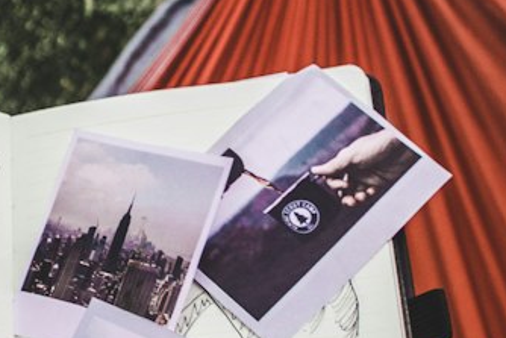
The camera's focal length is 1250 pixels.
Distance of the polaroid photo of hand holding object seen at <306, 202> from the lens? Measure in mm. Reply in plain English.
=> In camera coordinates, the polaroid photo of hand holding object seen at <306, 202> has a depth of 413 mm.
Any idea how far pixel <450, 96> is from the polaroid photo of hand holding object seen at <306, 202>? Measure in mm. Reply in plain English.
=> A straight line from pixel <450, 96> to the polaroid photo of hand holding object seen at <306, 202> would be 163 mm long.
Depth-wise, how much farther is pixel <450, 96> than pixel <68, 259>? Measure in mm. Reply in plain English.
=> The distance from the camera to pixel <450, 96> minus the distance to pixel <68, 259> comes out to 140 mm.
Next, the distance between pixel <477, 150> and pixel <476, 64>. Measure in mm. Reply in plain English.
=> Pixel <477, 150> and pixel <476, 64> sit about 41 mm from each other.
How far from the camera would you say pixel <477, 150> is? Measure in mm. Reply in plain English.
=> The distance between the lens and pixel <477, 150> is 528 mm.
please estimate depth for pixel <476, 64>
Measure in mm. Reply in plain English.
=> From the viewpoint of this photo, pixel <476, 64> is 545 mm away.
